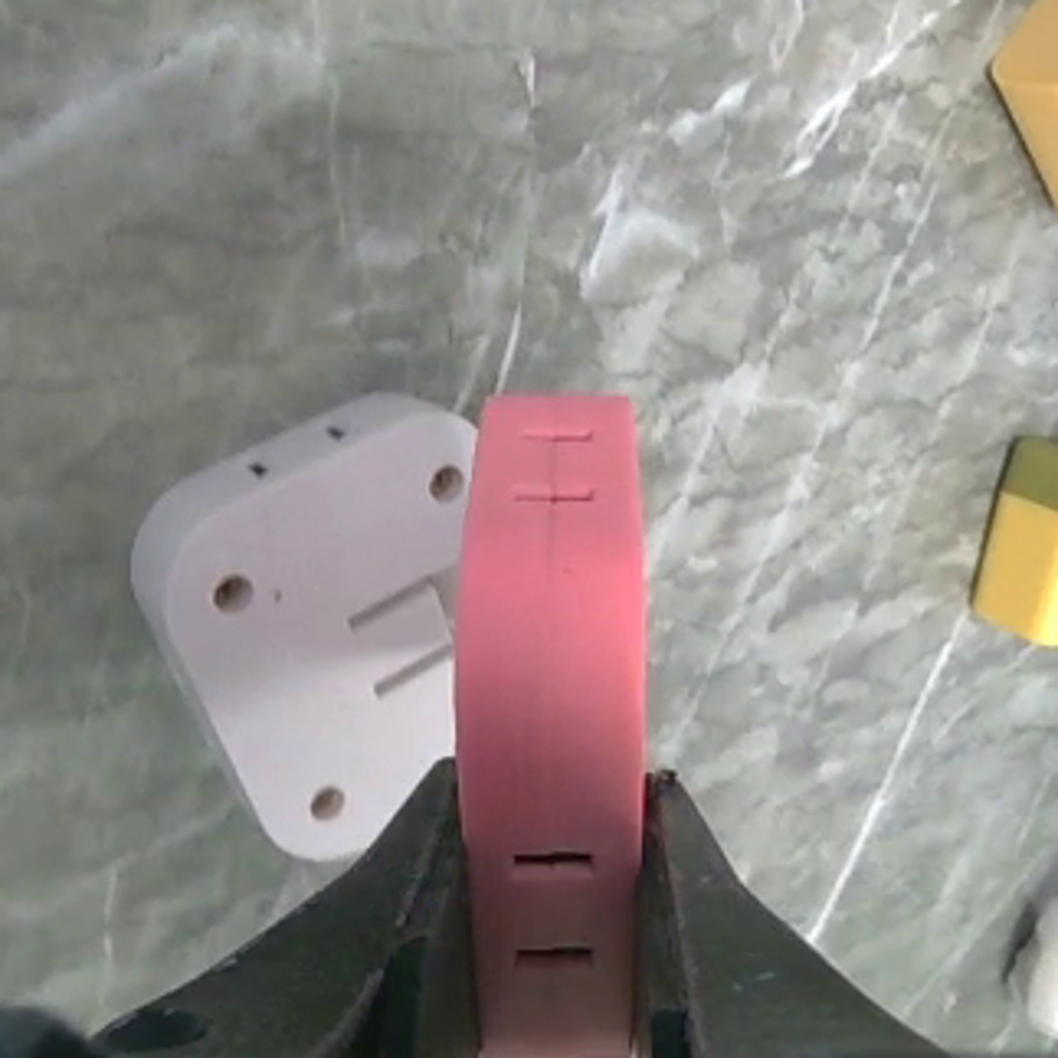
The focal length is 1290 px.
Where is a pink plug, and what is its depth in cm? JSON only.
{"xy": [558, 692], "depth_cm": 11.5}
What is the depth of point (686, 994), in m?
0.084
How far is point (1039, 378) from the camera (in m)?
0.301
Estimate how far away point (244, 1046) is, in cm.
7.2
